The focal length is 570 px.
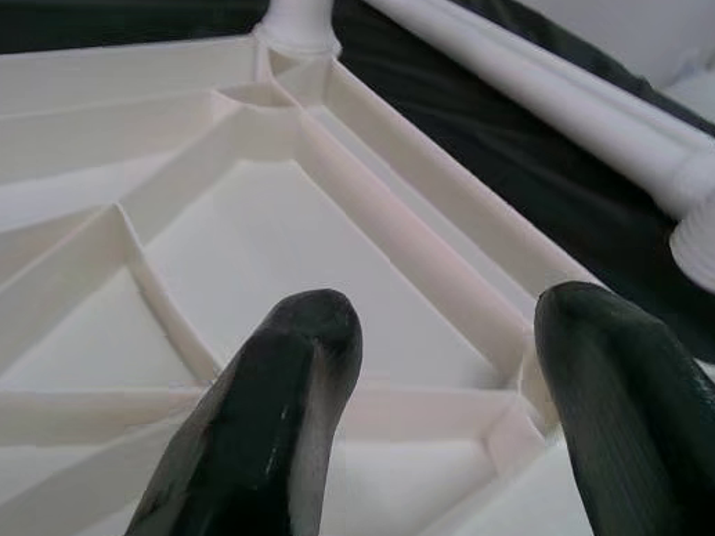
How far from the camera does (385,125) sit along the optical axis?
326 mm

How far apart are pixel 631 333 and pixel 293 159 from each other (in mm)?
264

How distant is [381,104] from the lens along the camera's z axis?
12.82 inches

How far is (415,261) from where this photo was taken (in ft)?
0.834

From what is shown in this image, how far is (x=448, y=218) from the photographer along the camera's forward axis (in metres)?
0.301

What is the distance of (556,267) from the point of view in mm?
260

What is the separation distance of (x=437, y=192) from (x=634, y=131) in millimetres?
160

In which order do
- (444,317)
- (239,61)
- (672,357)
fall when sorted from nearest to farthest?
(672,357), (444,317), (239,61)

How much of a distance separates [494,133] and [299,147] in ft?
0.551

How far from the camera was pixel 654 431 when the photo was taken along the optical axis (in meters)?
0.060

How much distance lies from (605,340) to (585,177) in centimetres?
35.3

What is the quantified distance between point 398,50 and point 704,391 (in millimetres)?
452

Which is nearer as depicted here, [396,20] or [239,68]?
[239,68]

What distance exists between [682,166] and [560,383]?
12.61 inches

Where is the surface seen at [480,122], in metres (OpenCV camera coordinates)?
(0.092, -0.109, 0.415)

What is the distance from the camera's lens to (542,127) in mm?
427

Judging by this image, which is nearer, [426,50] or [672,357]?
[672,357]

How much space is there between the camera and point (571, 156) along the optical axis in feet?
1.334

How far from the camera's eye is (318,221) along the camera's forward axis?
0.278 metres

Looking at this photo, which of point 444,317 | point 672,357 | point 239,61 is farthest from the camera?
point 239,61

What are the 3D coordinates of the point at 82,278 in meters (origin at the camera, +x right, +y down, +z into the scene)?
(-0.097, 0.004, 0.205)

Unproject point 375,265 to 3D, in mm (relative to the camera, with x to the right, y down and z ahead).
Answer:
(8, -1, 260)

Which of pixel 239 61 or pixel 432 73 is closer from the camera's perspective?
pixel 239 61
